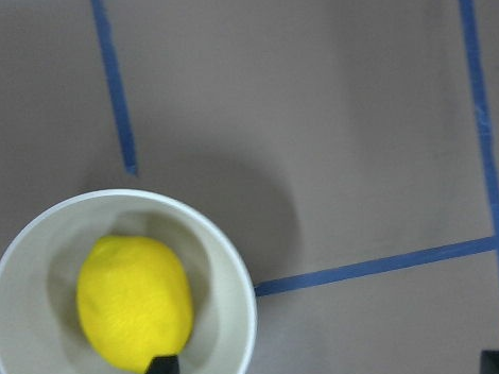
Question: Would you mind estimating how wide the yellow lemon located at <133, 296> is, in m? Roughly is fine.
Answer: 0.07

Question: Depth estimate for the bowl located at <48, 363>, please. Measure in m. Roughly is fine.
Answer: 0.31

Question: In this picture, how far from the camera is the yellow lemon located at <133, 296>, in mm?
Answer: 289

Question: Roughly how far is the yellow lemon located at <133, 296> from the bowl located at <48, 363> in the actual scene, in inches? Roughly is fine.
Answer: 3

